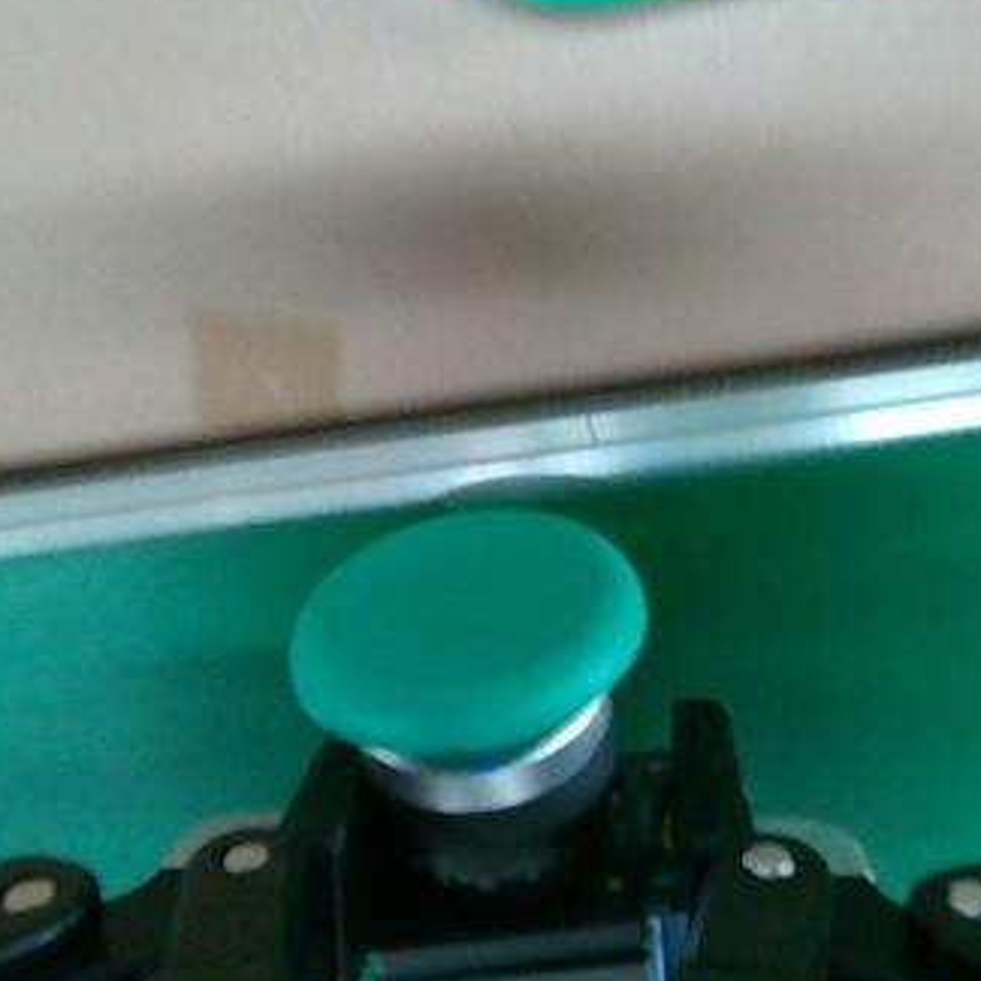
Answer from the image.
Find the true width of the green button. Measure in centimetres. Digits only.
3.8

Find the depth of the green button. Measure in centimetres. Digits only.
12.6

